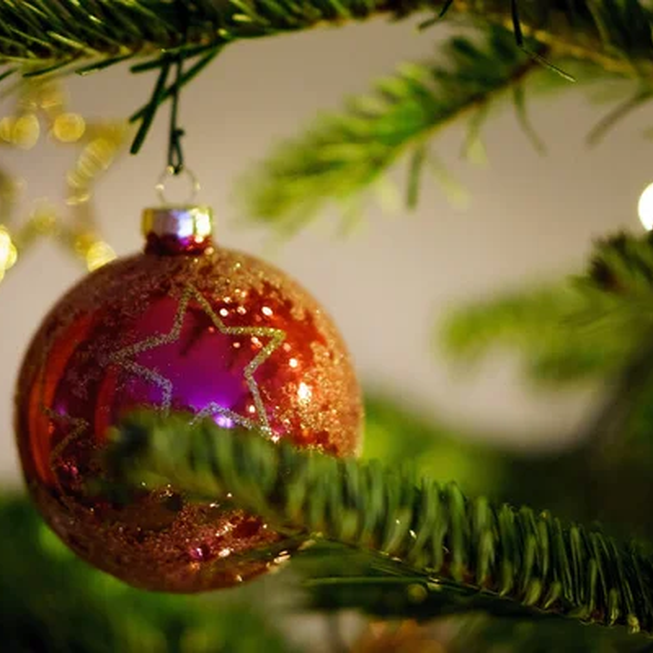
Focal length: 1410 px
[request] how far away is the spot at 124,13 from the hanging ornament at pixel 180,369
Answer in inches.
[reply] Approximately 2.5 inches.
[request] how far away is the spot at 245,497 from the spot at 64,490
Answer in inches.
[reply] Approximately 2.2 inches.
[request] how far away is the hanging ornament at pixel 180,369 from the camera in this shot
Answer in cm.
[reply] Approximately 23.8 centimeters.
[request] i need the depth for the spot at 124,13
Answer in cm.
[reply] Approximately 24.5 centimeters.
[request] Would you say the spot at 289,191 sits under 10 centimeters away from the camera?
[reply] Nope.
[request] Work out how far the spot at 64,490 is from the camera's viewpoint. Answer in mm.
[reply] Approximately 246 millimeters.
